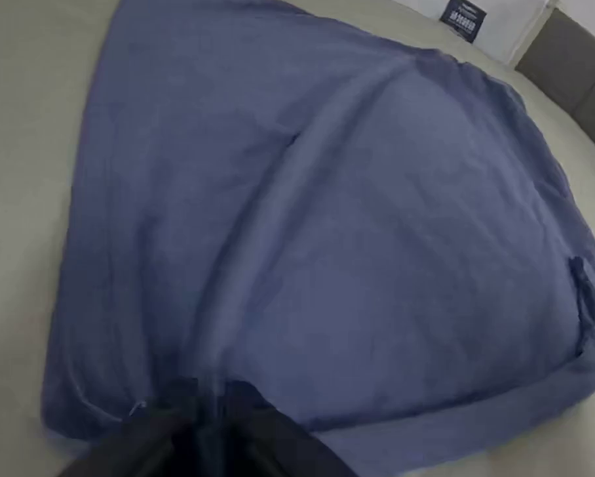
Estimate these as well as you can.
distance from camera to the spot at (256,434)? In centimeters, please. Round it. That's 8 centimeters.
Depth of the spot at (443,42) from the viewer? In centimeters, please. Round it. It's 75 centimeters away.
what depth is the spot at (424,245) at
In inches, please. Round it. 9 inches.
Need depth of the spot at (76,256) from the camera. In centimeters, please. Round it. Roughly 13 centimeters from the viewpoint.
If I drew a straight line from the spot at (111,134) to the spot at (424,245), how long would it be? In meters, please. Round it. 0.20 meters
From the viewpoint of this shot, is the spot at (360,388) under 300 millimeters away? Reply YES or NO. YES.
